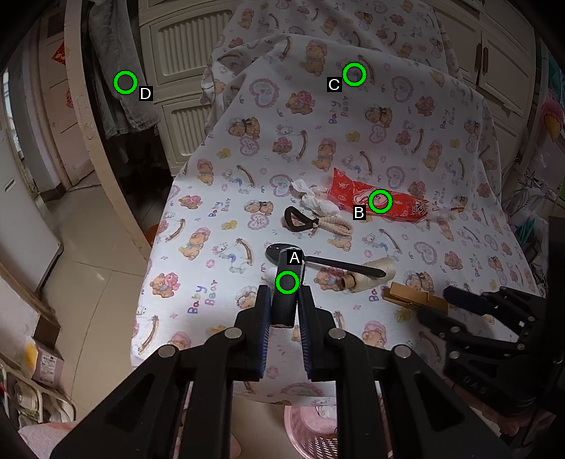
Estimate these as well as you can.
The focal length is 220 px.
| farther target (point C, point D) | point D |
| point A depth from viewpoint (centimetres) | 12.5 |
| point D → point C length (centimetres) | 51.0 |
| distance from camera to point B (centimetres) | 26.4 |
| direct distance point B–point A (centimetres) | 20.2 |
